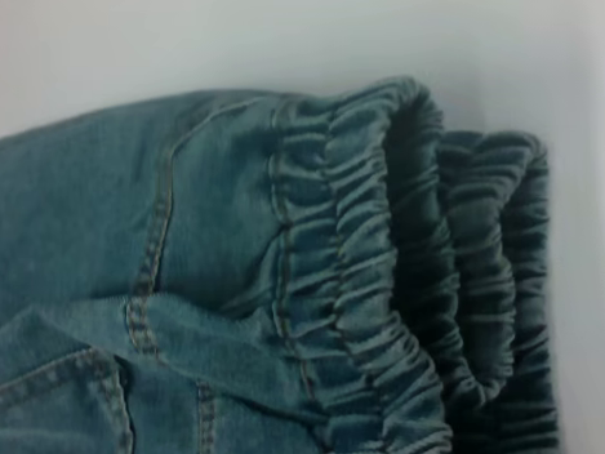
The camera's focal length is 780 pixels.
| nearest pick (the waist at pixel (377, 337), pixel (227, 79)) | waist at pixel (377, 337) |
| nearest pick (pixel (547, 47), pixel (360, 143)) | pixel (360, 143) |
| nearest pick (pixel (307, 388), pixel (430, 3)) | pixel (307, 388) |
